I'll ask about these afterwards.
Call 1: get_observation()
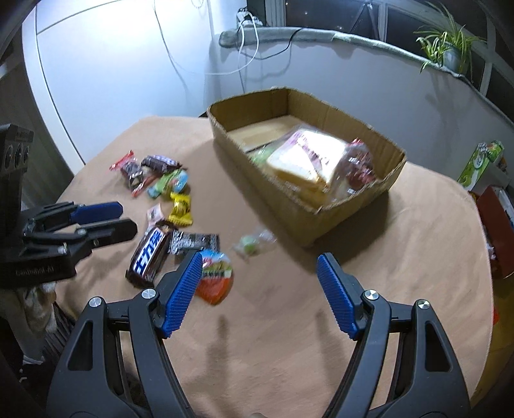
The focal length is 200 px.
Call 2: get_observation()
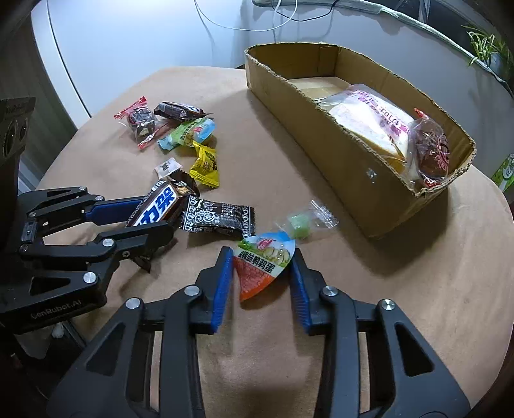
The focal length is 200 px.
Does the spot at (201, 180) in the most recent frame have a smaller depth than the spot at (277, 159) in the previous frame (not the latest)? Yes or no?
yes
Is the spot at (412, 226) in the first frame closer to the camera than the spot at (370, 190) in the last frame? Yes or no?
no
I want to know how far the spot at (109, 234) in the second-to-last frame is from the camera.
11.6 centimeters
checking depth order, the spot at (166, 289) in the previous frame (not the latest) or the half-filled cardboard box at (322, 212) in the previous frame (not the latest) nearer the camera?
the spot at (166, 289) in the previous frame (not the latest)
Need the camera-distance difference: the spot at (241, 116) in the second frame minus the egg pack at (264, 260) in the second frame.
10.5 centimeters
